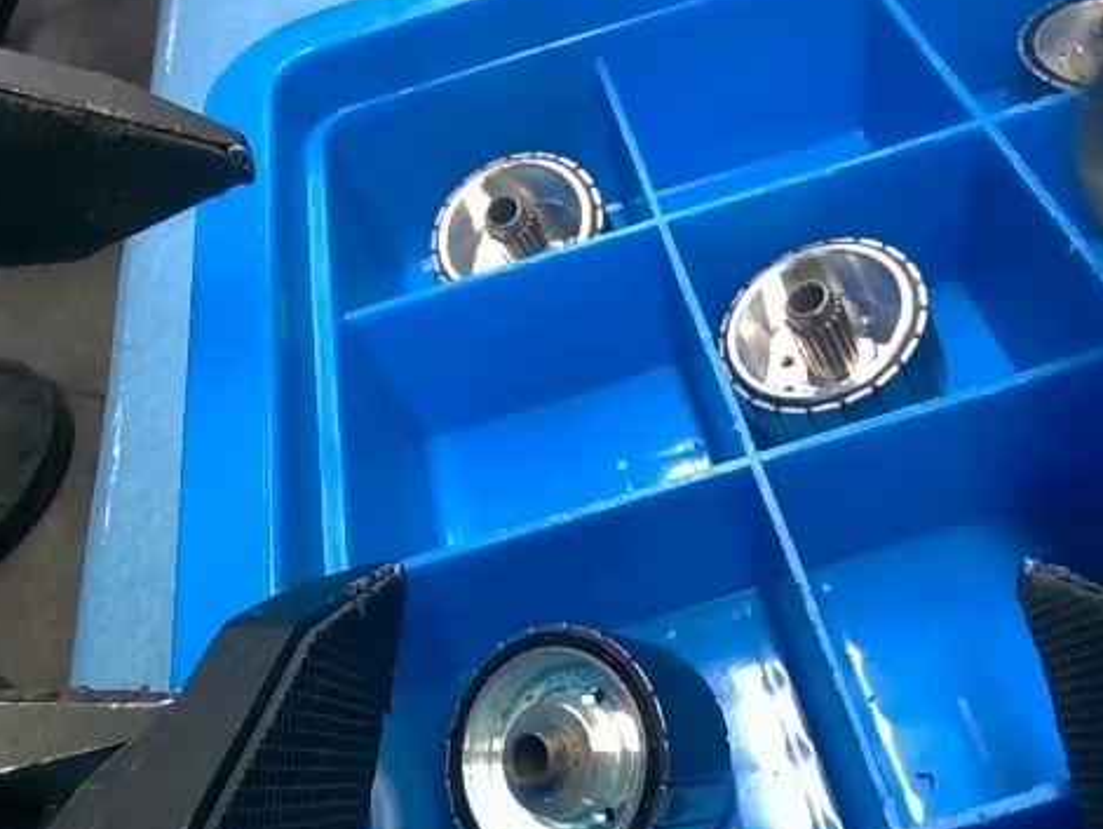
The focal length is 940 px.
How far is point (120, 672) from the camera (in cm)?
16.9
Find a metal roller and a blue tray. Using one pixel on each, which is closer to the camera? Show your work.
Metal roller: pixel (590, 780), depth ≈ 11.9 cm
Blue tray: pixel (529, 430), depth ≈ 17.7 cm
Comparison: 11.9 < 17.7
Closer: metal roller
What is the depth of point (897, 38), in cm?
16.9
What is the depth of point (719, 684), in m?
0.14
